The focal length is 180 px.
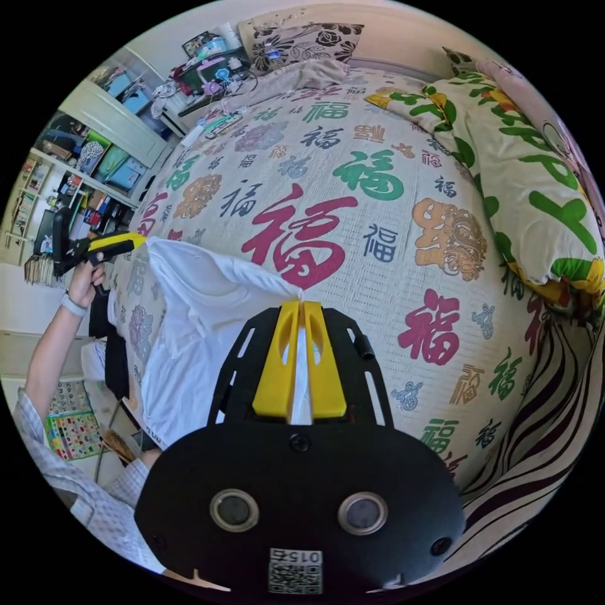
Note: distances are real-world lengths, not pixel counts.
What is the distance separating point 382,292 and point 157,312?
0.580 metres

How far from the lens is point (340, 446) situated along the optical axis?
0.043 meters

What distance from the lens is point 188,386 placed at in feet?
1.207

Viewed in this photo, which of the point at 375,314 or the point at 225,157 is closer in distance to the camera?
the point at 375,314

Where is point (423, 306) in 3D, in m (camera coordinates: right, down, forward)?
(0.211, 0.000, 0.267)

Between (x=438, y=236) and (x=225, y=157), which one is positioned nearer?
(x=438, y=236)

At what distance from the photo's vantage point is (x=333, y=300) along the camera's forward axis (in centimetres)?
29.8

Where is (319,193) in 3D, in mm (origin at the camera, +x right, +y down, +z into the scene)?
(34, -236, 326)

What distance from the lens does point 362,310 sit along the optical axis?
287 millimetres

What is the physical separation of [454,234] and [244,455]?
1.435 ft

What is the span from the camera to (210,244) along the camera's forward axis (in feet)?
1.230

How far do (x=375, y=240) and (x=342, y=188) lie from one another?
0.136 metres

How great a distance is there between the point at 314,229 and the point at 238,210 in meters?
0.199

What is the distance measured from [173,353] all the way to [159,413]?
24.1 cm

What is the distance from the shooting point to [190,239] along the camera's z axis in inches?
15.73

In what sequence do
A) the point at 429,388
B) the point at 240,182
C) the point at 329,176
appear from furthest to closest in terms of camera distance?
the point at 240,182 > the point at 329,176 > the point at 429,388

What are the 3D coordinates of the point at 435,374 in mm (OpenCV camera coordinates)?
(240, 122, 253)

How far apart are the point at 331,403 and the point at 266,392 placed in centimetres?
2.5

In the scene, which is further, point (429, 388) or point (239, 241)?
point (239, 241)

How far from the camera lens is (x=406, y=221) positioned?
0.285 meters

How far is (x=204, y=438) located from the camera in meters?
0.043

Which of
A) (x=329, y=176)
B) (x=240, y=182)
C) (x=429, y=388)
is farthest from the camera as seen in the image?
(x=240, y=182)

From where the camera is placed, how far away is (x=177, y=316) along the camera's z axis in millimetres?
383
